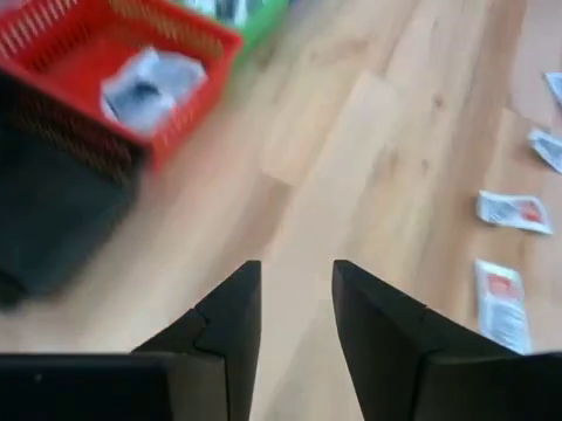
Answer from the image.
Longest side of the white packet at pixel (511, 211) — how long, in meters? 0.059
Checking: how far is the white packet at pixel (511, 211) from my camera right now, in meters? 0.289
